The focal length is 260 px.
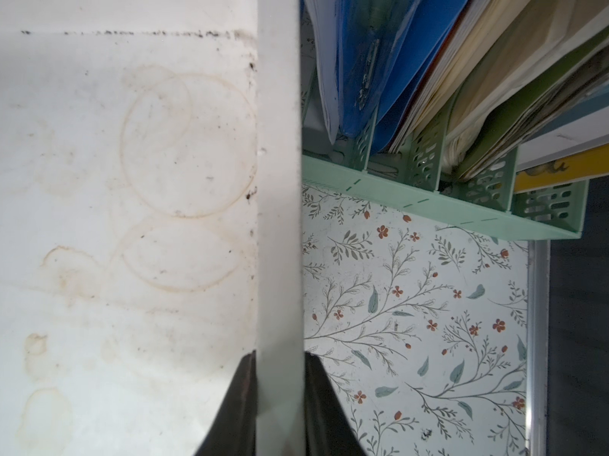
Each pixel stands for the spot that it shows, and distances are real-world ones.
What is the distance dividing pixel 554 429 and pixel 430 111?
438 millimetres

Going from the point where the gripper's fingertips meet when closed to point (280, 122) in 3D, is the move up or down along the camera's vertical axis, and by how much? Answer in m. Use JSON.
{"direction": "up", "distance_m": 0.082}

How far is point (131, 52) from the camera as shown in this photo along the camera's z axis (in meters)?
0.115

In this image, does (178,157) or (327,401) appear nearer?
(327,401)

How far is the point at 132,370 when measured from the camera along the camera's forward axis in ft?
0.342

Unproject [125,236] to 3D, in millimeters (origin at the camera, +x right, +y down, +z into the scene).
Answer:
(-80, 4, 108)

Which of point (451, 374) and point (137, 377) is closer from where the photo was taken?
point (137, 377)

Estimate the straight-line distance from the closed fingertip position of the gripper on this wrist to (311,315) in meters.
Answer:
0.269

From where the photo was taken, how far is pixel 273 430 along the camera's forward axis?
7.2 centimetres

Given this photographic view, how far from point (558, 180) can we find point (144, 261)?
16.74 inches

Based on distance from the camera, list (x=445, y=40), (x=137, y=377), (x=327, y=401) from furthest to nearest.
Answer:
(x=445, y=40)
(x=137, y=377)
(x=327, y=401)

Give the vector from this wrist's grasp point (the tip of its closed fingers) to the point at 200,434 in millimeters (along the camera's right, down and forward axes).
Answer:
(-37, 30, 9)

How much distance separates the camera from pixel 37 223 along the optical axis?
0.106 m

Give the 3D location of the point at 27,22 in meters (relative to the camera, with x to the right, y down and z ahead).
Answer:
(-0.133, -0.092, 0.112)

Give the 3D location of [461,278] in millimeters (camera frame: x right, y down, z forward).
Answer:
(223, 68, 386)

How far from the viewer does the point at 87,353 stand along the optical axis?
10.3 cm

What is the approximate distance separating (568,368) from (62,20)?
61.2 centimetres

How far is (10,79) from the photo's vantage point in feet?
0.364

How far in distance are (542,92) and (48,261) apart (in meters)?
0.329

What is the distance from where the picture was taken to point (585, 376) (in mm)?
370

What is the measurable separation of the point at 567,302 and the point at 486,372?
0.151 m

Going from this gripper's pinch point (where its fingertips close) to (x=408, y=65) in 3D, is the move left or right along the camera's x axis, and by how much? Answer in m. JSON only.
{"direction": "right", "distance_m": 0.089}

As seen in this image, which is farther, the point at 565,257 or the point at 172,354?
the point at 565,257

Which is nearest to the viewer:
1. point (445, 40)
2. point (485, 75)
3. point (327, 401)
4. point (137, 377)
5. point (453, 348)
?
point (327, 401)

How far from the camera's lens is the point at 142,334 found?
0.106 m

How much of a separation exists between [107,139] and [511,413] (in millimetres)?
534

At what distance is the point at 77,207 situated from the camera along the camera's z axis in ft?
0.354
